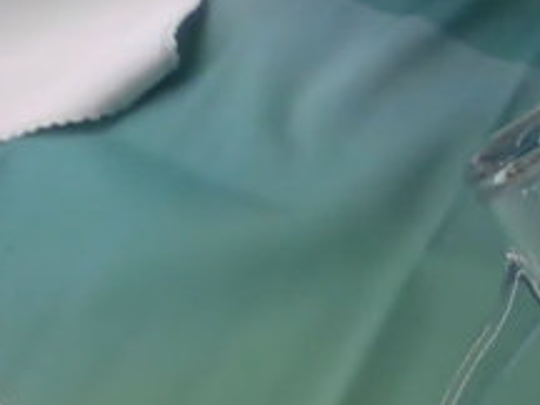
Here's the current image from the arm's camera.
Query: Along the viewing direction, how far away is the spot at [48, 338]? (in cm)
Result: Its depth is about 53.2 centimeters.
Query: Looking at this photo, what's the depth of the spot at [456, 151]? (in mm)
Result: Approximately 507 millimeters.
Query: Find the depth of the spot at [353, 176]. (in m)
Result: It's about 0.519 meters away.
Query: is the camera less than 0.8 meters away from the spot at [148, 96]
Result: yes
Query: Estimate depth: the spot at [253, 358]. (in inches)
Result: Estimated at 19.3 inches.
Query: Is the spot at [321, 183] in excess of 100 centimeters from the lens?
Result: no
